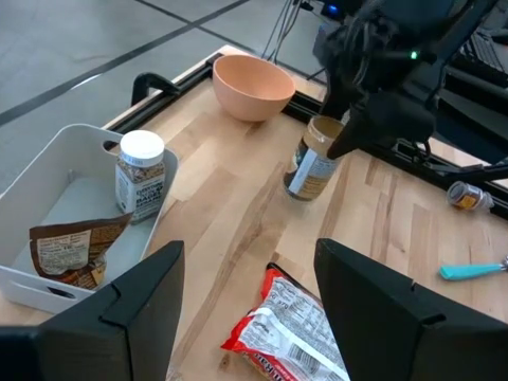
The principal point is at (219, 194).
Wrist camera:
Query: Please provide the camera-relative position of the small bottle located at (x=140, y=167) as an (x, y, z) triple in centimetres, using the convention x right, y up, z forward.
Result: (-8.2, 2.7, 35.1)
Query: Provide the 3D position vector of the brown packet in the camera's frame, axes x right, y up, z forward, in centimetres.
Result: (-12.2, -4.3, 27.8)
